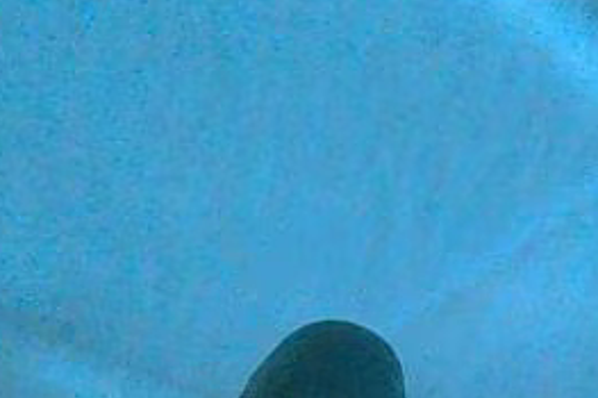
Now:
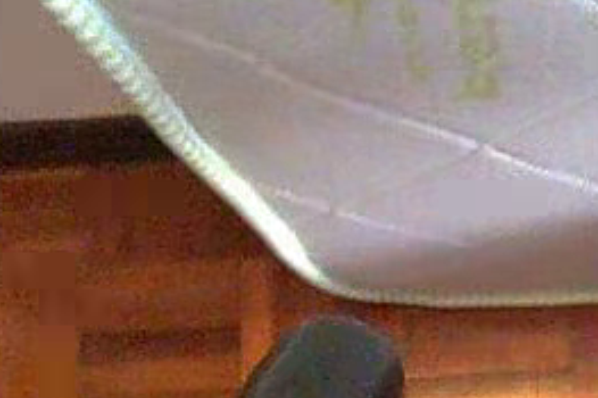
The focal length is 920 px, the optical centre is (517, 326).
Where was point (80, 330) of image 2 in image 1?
out of view
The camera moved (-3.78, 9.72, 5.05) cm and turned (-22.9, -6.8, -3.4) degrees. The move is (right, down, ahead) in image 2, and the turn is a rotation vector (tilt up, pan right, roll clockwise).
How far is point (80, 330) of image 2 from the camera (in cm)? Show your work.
In image 1: out of view, so can't triangulate
Depth by eye ≈ 70.4 cm
